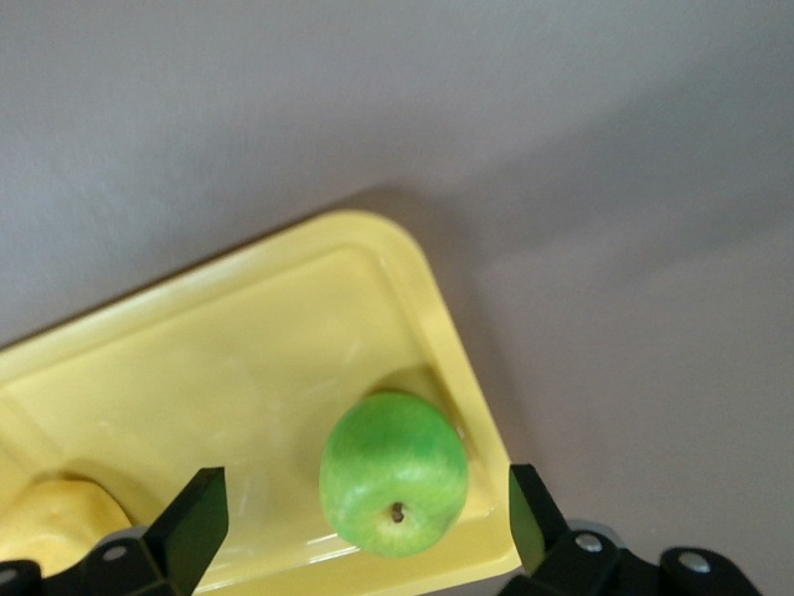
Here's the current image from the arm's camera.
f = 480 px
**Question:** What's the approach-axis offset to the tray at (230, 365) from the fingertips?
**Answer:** About 120 mm

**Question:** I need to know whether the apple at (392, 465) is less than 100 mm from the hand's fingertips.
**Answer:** Yep

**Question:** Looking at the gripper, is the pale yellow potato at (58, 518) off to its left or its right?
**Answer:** Left

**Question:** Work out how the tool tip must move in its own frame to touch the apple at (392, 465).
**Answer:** Right by 8 mm, down by 28 mm, forward by 65 mm

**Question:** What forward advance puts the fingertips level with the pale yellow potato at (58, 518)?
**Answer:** About 129 mm

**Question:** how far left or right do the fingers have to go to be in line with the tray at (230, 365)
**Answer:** Left by 88 mm

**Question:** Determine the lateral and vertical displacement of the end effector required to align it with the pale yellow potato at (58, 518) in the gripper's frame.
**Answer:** Left by 204 mm, down by 94 mm

